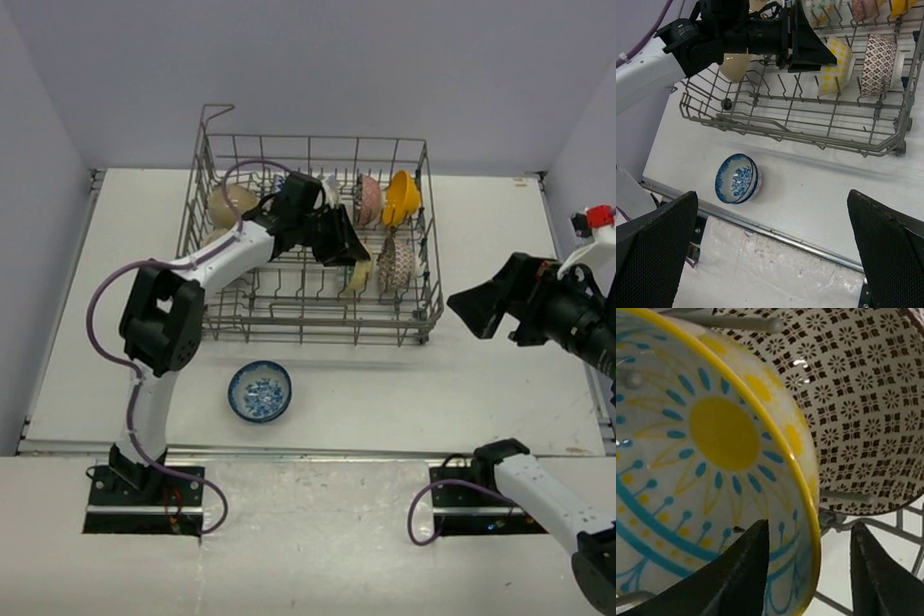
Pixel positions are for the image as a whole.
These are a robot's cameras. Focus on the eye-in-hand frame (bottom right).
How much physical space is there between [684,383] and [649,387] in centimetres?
1.4

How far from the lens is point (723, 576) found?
100 mm

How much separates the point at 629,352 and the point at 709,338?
0.05 meters

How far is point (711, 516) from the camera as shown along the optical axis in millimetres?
188

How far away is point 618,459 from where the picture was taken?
186 millimetres

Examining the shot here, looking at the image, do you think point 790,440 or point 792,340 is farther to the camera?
point 792,340

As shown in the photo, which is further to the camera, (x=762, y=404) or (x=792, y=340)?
(x=792, y=340)

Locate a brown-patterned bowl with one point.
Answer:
(883, 387)

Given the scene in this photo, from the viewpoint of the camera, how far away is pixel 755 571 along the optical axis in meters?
0.12

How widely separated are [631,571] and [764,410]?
4.25 inches

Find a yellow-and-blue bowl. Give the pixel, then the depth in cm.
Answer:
[656,447], 18.6 cm

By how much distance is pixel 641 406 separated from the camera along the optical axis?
7.00 inches

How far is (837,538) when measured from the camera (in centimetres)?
38.3

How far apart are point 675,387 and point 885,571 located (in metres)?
0.10

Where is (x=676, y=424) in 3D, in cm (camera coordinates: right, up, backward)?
(-3.5, 1.4, -18.1)

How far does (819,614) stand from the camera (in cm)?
39.4

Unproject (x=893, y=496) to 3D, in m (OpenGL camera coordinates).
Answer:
(0.053, -0.015, -0.193)

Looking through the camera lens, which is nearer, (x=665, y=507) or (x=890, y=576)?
(x=890, y=576)

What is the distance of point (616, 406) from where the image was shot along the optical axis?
0.580 ft
